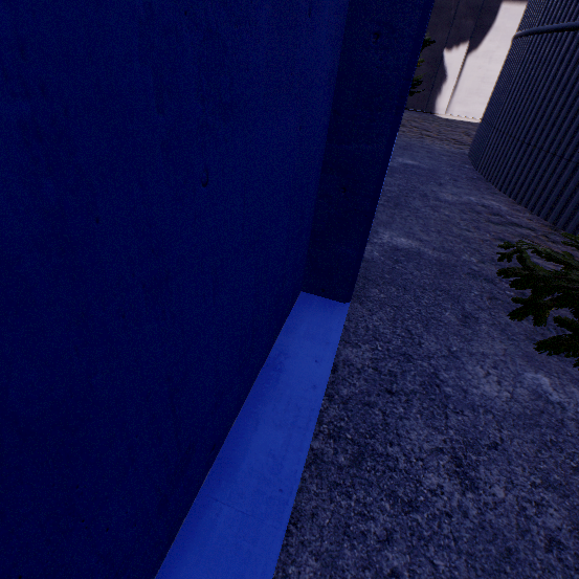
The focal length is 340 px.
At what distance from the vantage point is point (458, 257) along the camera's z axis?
14.9 ft

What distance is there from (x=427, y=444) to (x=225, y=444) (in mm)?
1331

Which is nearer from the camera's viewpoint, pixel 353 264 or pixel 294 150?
pixel 294 150

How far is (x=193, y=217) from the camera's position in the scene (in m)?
0.98

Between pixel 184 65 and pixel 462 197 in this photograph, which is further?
pixel 462 197

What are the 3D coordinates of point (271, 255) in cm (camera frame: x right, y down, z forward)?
(-11, -20, 196)

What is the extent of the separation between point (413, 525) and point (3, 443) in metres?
2.04

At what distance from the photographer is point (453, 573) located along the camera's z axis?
5.75 ft

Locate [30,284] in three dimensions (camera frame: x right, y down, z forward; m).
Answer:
(-0.43, -0.01, 0.54)

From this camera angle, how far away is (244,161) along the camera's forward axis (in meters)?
1.23

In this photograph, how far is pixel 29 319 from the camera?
559 millimetres

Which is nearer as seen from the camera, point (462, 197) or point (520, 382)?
point (520, 382)

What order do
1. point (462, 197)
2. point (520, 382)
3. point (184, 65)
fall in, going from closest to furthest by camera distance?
point (184, 65) → point (520, 382) → point (462, 197)

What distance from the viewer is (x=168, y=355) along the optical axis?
3.52 ft

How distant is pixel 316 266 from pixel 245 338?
4.92ft

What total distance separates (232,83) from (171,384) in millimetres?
996

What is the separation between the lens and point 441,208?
5946 millimetres

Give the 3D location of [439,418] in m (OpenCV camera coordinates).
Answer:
(1.07, 0.92, 2.47)

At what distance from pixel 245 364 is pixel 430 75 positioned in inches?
753

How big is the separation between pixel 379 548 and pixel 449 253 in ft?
12.2

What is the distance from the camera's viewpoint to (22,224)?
50cm

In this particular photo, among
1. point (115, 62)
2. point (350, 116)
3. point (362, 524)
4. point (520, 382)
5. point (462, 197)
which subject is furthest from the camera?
point (462, 197)

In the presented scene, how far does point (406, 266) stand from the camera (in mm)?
4179
